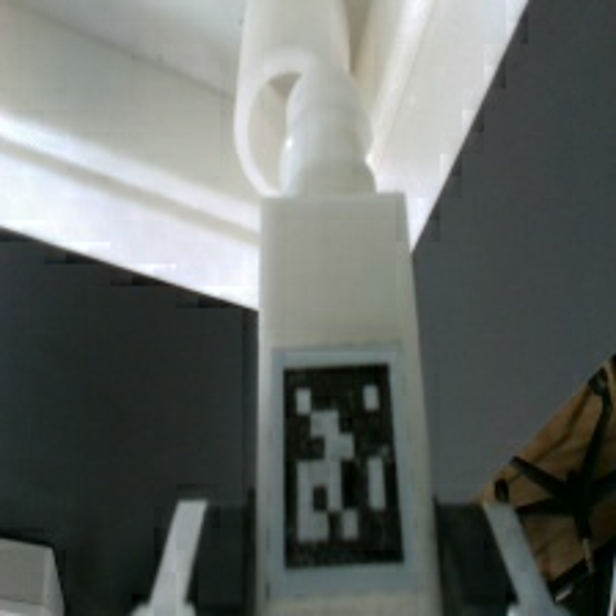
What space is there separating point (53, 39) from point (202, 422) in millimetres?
151

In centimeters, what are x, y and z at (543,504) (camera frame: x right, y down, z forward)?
(92.5, 45.5, 175.0)

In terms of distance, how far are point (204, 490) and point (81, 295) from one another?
0.437ft

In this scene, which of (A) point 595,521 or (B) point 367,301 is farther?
(A) point 595,521

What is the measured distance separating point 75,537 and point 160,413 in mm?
152

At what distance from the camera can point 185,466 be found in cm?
28.8

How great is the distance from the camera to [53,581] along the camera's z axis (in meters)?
0.377

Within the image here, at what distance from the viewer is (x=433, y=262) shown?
0.635ft

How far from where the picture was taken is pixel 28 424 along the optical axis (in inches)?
10.28

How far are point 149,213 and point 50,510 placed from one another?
0.824 feet

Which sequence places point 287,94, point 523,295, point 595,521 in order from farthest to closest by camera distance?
point 595,521, point 523,295, point 287,94

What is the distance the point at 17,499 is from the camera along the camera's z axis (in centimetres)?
31.3

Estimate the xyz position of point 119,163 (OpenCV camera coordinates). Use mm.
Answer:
(-61, -25, 138)

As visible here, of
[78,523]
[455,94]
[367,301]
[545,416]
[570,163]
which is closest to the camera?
[367,301]

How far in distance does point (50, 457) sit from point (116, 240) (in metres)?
0.184

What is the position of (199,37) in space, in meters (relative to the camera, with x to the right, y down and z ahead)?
(-0.035, -0.047, 0.137)

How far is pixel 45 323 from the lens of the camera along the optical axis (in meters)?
0.214

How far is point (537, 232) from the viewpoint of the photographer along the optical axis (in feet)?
0.606

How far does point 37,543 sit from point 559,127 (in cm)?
39.7

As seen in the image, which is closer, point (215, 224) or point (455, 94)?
point (455, 94)

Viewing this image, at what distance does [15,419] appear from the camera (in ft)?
0.845

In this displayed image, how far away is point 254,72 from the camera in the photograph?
11.5cm

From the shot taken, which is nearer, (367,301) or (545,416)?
(367,301)
